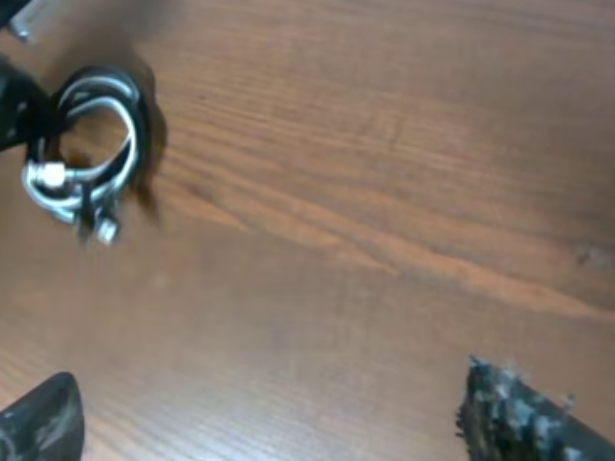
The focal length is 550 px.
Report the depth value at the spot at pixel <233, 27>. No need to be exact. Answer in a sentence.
It's 447 millimeters away.
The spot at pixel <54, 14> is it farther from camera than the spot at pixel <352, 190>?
yes
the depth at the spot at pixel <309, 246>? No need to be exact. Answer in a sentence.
It's about 380 millimeters away.
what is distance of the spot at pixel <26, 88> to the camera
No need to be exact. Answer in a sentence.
It's roughly 373 millimeters from the lens.
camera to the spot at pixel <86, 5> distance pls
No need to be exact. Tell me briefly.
Depth: 490 millimeters.
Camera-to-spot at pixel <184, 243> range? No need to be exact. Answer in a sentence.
The camera is 400 millimeters from the spot at pixel <184, 243>.
